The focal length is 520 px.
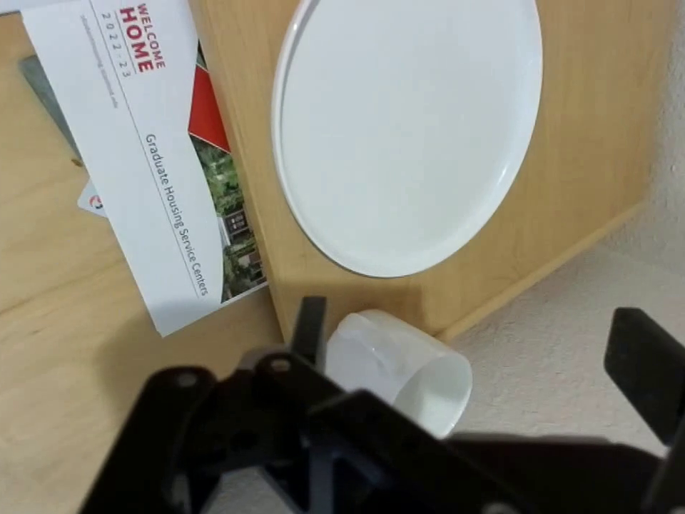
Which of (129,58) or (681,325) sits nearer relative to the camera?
(129,58)

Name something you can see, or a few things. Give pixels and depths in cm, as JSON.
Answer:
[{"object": "white printed paper leaflet", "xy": [135, 165], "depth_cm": 34.7}]

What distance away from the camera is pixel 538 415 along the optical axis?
583mm

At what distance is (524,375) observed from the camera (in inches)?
24.83

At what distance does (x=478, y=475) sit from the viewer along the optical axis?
7.4cm

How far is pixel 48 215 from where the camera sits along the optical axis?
329 millimetres

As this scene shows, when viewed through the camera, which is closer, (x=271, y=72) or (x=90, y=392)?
(x=271, y=72)

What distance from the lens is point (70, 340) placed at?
35.8 cm

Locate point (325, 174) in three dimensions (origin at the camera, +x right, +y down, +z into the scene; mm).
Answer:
(-12, -60, 382)

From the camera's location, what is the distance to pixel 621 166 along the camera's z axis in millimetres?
648

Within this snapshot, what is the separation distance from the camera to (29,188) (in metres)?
0.319

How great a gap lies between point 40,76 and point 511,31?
0.346m

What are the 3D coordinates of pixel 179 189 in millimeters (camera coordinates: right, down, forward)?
(-111, -46, 367)

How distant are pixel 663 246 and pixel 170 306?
703 mm

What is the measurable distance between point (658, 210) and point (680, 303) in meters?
0.137

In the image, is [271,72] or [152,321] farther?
[152,321]

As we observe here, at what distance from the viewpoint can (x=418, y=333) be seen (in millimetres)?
418

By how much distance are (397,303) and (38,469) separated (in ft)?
0.985
